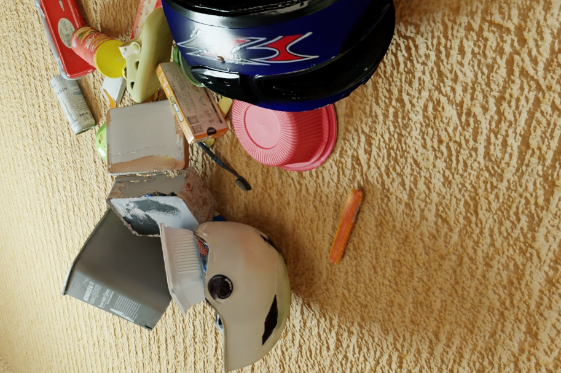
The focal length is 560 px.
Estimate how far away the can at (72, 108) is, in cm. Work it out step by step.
Edge pixels: (60, 74), (85, 131)
True size across the line of sight ≈ 15.1 cm
Size in the image = √((85 − 60)² + (131 − 74)²) = 62 px
Depth = focal length × true size ÷ size in the image = 560 × 15.1 ÷ 62 = 136.4 cm
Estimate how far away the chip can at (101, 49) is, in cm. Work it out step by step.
Edge pixels: (71, 38), (125, 65)
True size across the line of sight ≈ 12.0 cm
Size in the image = √((125 − 71)² + (65 − 38)²) = 60 px
Depth = focal length × true size ÷ size in the image = 560 × 12.0 ÷ 60 = 112.0 cm
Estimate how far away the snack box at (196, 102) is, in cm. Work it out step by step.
Edge pixels: (172, 61), (211, 138)
True size across the line of sight ≈ 15.1 cm
Size in the image = √((211 − 172)² + (138 − 61)²) = 86 px
Depth = focal length × true size ÷ size in the image = 560 × 15.1 ÷ 86 = 98.3 cm
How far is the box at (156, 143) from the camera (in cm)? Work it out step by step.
Edge pixels: (156, 101), (156, 236)
True size across the line of sight ≈ 25.5 cm
Size in the image = 236 − 101 = 135 px
Depth = focal length × true size ÷ size in the image = 560 × 25.5 ÷ 135 = 105.8 cm
